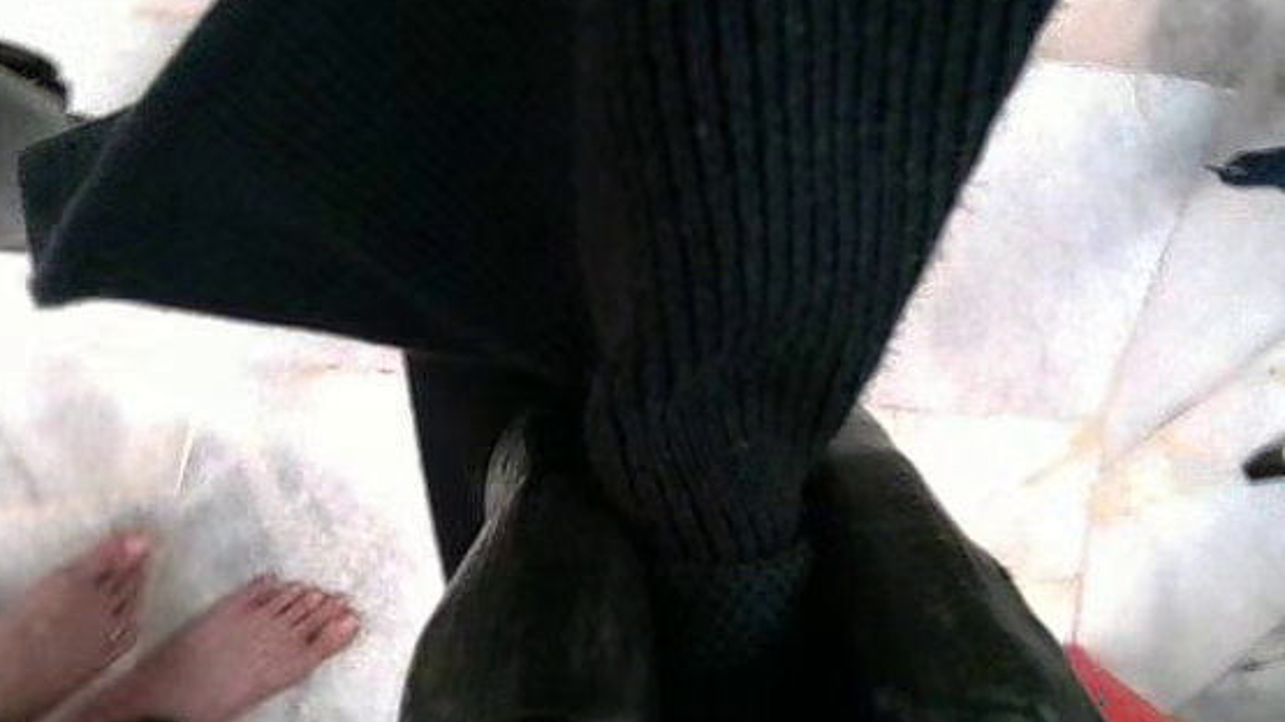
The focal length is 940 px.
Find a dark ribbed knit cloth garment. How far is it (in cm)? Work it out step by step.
Pixel: (468, 126)
Opposite edges: (199, 28), (905, 294)
Apparent span = √((905 − 199)² + (294 − 28)²) = 754 px
Actual span ≈ 5.4 cm
Distance = focal length × actual span / apparent span = 940 × 5.4 / 754 = 6.7 cm
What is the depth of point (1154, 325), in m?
0.859
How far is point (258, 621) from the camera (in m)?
0.712
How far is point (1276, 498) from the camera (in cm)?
94.2
